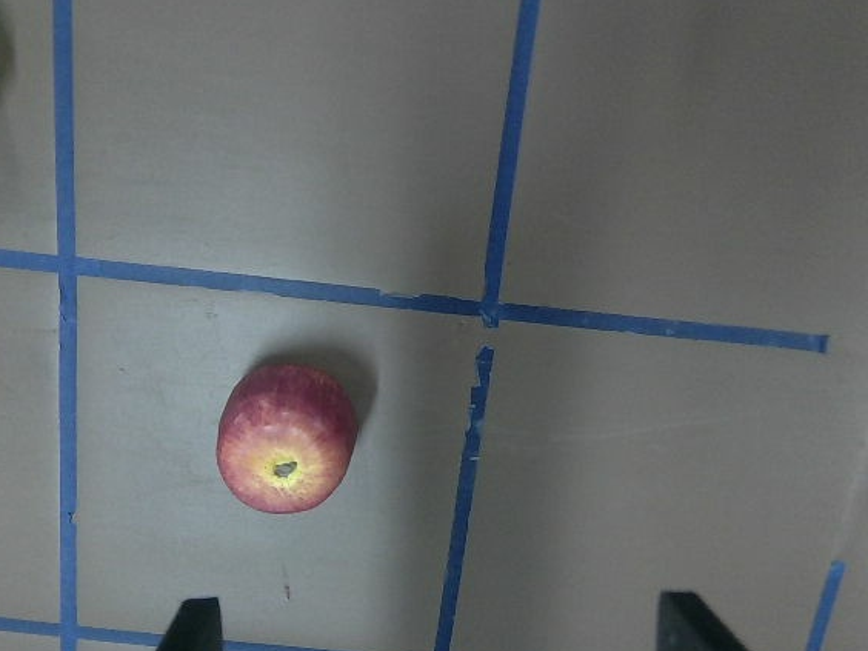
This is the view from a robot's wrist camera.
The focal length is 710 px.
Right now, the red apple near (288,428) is 21 cm from the gripper tips.
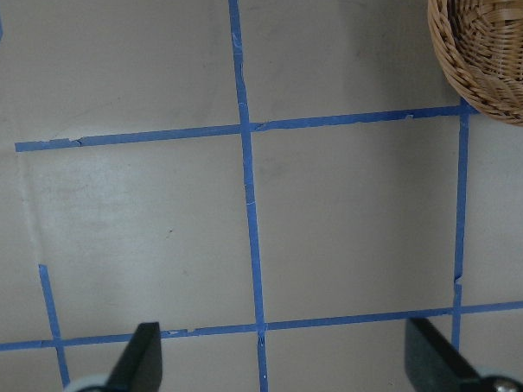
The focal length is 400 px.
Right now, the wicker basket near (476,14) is 39 cm from the gripper tips.
